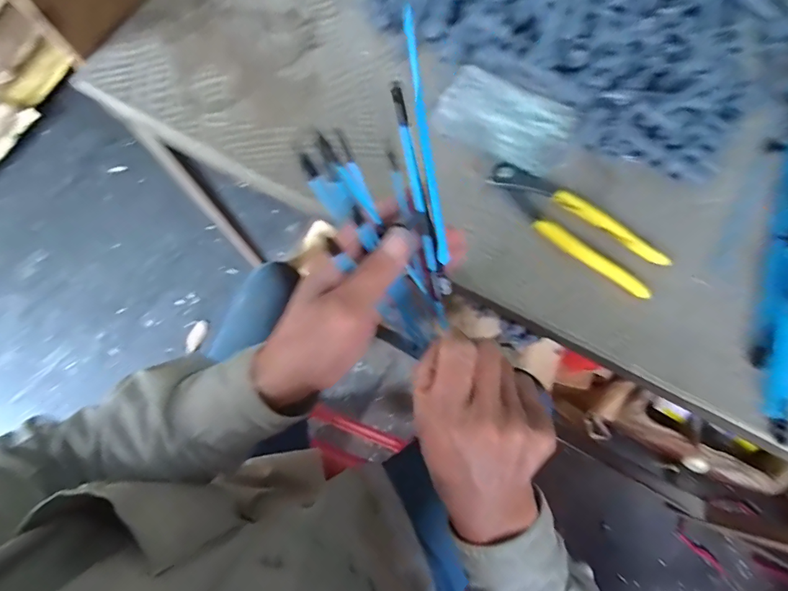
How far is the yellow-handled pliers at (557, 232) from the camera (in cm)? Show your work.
Edges: (497, 163), (661, 266)
Actual size parallel to the image plane ≈ 16.7 cm
Size in the image = √((661 - 497)² + (266 - 163)²) = 194 px
Focal length ≈ 430 px
Distance from the camera = focal length · actual size / size in the image = 430 · 16.7 / 194 = 37.0 cm
